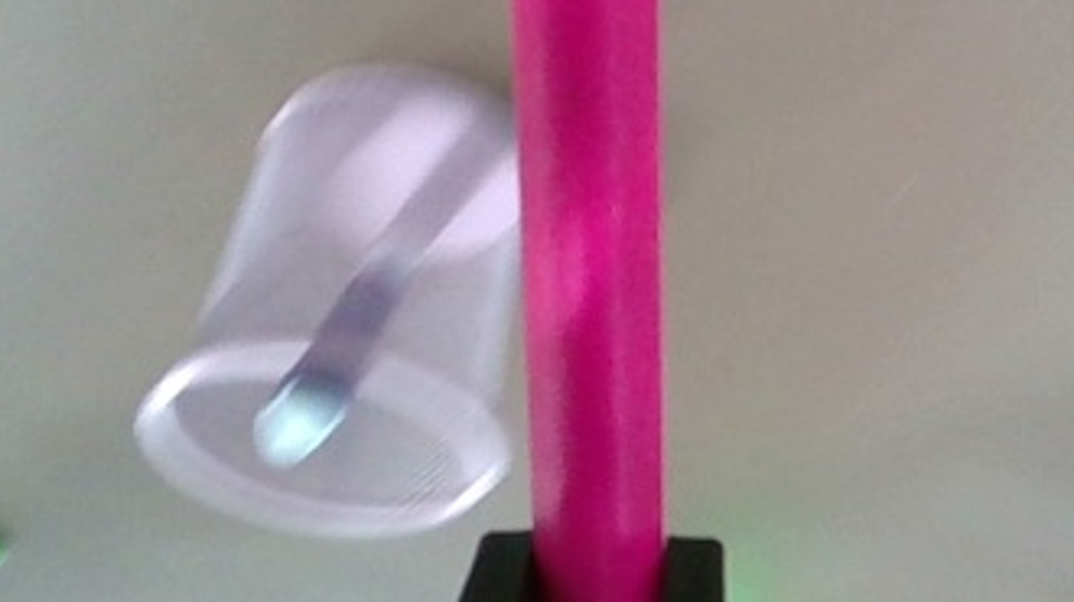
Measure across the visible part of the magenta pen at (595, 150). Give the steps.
True size ≈ 1.5 cm
Endpoints: (518, 151), (661, 150)
Size in the image = √((661 - 518)² + (151 - 150)²) = 143 px
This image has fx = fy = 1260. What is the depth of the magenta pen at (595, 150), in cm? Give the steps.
Depth = focal length · true size / size in the image = 1260 · 1.5 / 143 = 13.2 cm
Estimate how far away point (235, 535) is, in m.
0.576
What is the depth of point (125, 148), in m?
0.376
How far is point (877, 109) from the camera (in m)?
0.349
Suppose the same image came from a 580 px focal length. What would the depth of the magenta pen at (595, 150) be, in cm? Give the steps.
Depth = focal length · true size / size in the image = 580 · 1.5 / 143 = 6.1 cm
